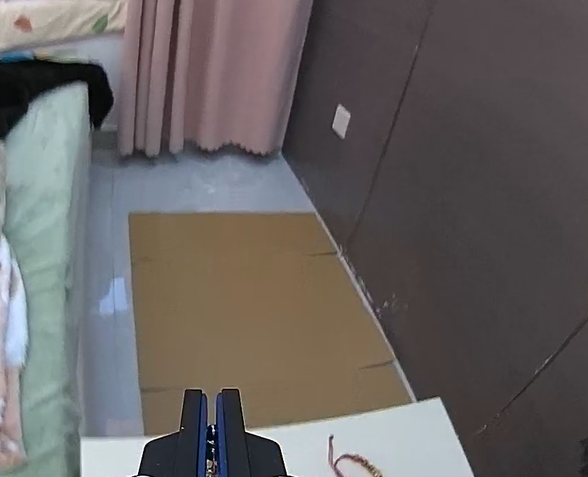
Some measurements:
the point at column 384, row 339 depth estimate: 120.1 cm.
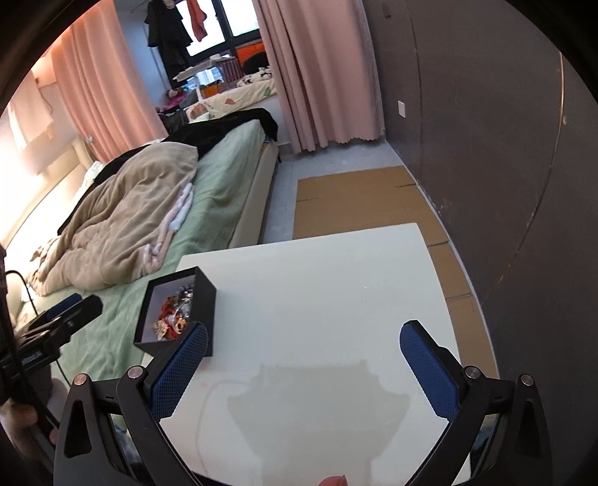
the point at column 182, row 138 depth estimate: 97.6 cm.
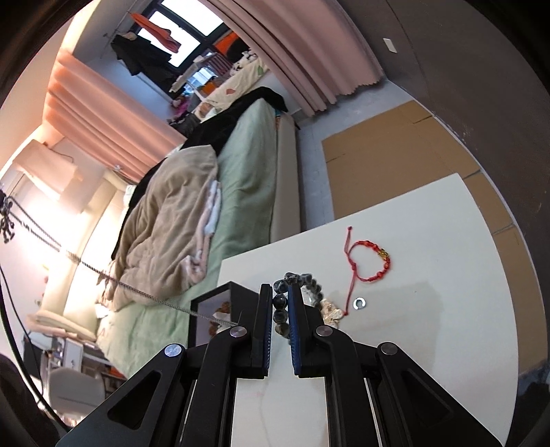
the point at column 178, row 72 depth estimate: 152.2 cm.
